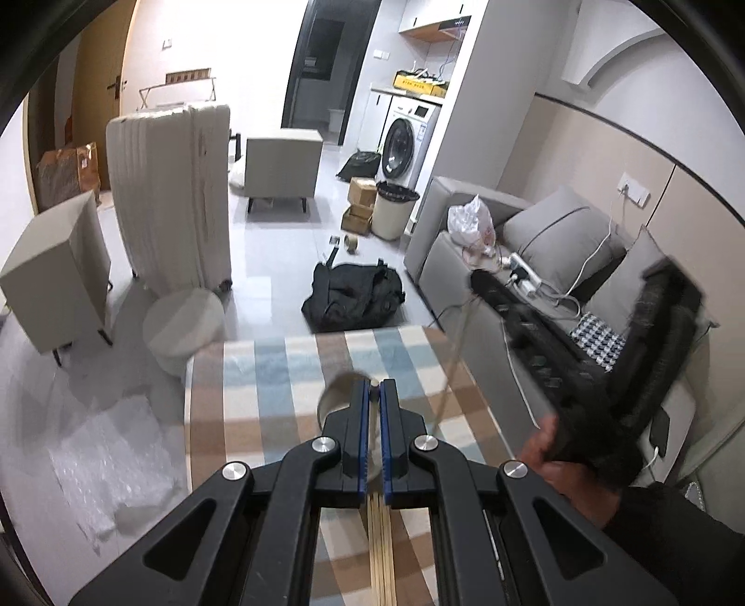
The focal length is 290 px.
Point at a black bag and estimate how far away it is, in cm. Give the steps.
Pixel: (353, 297)
Endpoints: (312, 285), (396, 309)
Size in pixels = sqrt((396 - 312)^2 + (309 - 285)^2) = 87 px
Actual size ≈ 34.5 cm
Depth = focal length * actual size / size in pixels = 290 * 34.5 / 87 = 115.0 cm
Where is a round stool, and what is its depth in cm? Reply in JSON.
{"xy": [185, 320], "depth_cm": 71.1}
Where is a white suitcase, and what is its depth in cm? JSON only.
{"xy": [166, 156], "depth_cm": 51.8}
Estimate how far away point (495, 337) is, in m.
0.82
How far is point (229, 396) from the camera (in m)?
0.45
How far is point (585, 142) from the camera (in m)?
0.95
